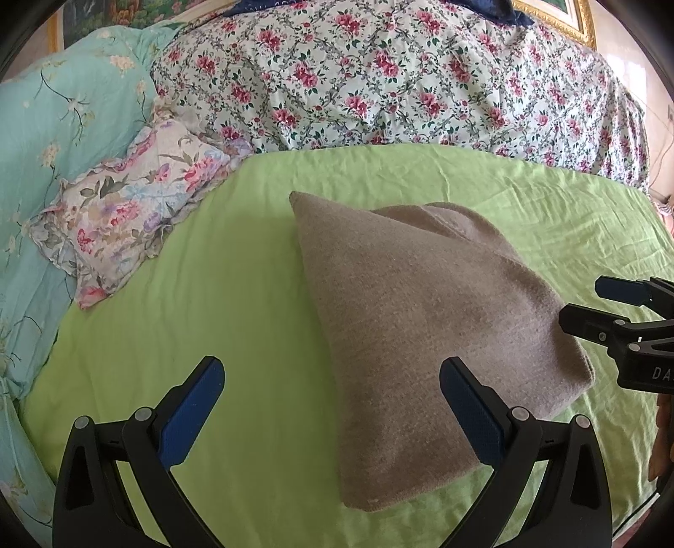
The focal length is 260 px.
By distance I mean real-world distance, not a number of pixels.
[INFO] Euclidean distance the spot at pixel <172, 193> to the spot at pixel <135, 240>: 11 centimeters
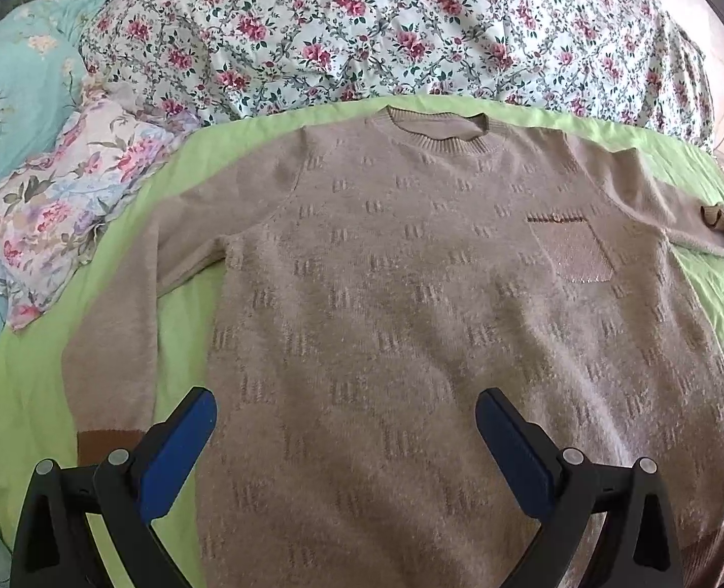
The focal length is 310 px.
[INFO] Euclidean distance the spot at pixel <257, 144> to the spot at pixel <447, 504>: 45 centimeters
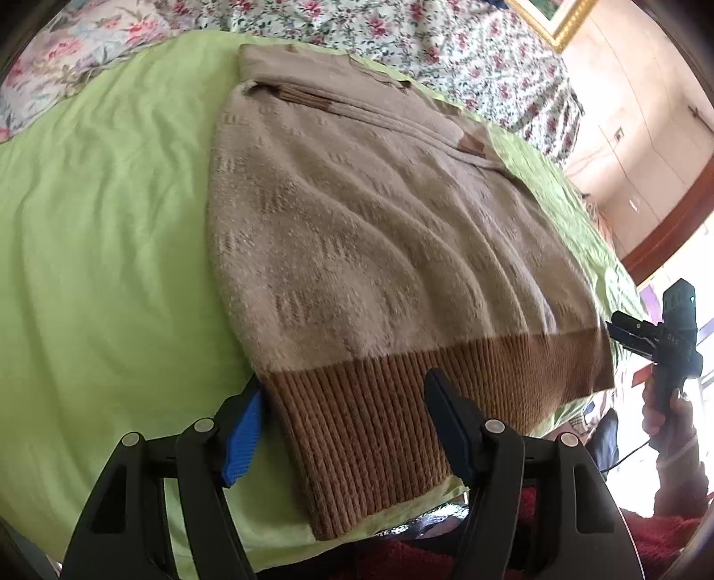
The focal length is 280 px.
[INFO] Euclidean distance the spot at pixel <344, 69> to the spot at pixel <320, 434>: 48 centimeters
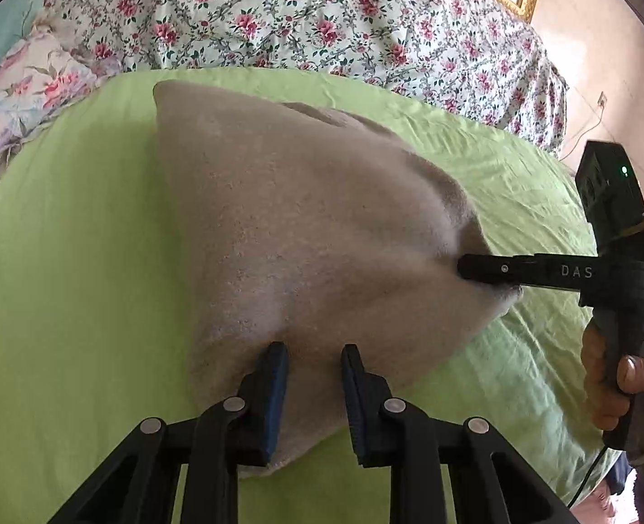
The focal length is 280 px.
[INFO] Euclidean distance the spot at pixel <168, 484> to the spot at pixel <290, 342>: 8 centimeters
